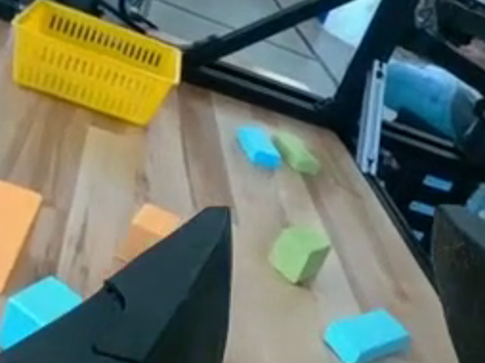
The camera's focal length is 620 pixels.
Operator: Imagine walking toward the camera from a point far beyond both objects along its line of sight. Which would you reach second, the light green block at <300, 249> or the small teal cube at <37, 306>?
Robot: The small teal cube.
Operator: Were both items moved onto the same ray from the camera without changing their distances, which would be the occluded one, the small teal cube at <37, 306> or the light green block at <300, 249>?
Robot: The light green block.
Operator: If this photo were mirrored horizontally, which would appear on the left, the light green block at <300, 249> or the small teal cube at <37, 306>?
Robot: The light green block.
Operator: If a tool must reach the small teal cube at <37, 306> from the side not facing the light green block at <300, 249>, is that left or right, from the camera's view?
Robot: Left.
